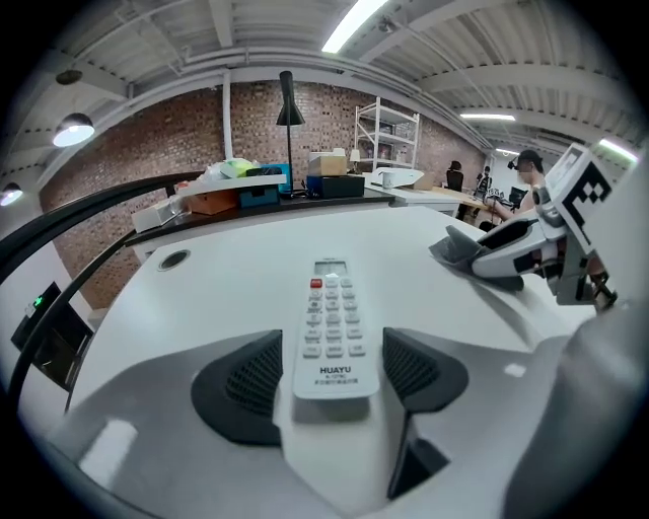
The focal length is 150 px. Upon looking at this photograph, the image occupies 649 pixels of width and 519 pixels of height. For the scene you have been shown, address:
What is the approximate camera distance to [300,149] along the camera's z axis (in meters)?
2.115

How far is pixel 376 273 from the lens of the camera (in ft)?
0.569

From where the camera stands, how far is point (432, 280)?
159 mm

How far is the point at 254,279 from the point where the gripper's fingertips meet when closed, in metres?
0.110

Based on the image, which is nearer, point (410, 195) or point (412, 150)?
point (410, 195)

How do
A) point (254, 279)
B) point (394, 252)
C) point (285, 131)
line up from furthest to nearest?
point (285, 131)
point (394, 252)
point (254, 279)

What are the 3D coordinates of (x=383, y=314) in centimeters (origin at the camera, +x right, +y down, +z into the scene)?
(4.9, 5.1, 12.3)

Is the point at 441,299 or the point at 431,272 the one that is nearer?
the point at 441,299

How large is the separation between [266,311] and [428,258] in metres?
0.218

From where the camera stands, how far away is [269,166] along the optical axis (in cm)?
65.4

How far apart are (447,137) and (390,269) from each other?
5064 millimetres

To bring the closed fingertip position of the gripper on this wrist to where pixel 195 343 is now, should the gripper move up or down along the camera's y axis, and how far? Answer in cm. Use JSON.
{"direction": "down", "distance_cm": 1.9}

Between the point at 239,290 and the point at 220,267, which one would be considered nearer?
the point at 239,290

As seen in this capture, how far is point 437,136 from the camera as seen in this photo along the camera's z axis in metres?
2.675

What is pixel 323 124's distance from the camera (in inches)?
78.94

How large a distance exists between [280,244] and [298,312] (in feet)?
0.448

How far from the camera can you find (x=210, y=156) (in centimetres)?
169.2

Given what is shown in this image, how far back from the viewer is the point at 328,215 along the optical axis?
366 mm

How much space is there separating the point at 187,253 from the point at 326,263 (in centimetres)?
24.5

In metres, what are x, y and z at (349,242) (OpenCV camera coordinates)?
(0.035, -0.021, 0.240)

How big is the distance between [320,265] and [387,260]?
9.0 centimetres

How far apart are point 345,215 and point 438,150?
451.8 centimetres

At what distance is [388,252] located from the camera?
0.212m

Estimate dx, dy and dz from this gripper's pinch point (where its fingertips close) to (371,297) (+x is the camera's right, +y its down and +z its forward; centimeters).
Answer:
(3.5, -1.3, 3.2)

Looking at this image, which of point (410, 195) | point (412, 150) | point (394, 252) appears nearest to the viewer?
point (394, 252)

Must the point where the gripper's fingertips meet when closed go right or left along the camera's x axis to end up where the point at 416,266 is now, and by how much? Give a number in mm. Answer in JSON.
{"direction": "right", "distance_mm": 108}

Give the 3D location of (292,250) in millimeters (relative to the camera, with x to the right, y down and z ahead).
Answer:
(-51, -7, 218)
